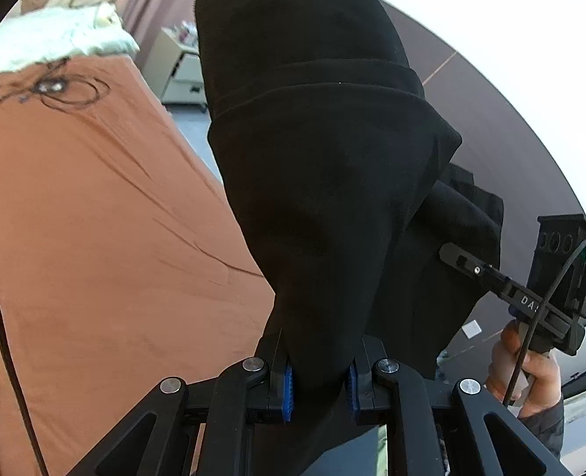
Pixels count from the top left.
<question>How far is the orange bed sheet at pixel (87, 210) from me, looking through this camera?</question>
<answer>That's 34.3 centimetres.</answer>
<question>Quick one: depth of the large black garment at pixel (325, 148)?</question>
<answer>8.2 centimetres from the camera.</answer>
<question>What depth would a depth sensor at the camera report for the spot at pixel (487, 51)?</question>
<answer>Estimated at 72.4 centimetres.</answer>
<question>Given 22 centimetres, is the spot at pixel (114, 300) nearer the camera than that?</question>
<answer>no</answer>
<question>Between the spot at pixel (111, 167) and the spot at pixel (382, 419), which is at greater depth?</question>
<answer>the spot at pixel (111, 167)</answer>
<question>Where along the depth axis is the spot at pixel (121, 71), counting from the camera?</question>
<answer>56.9 centimetres, roughly.</answer>
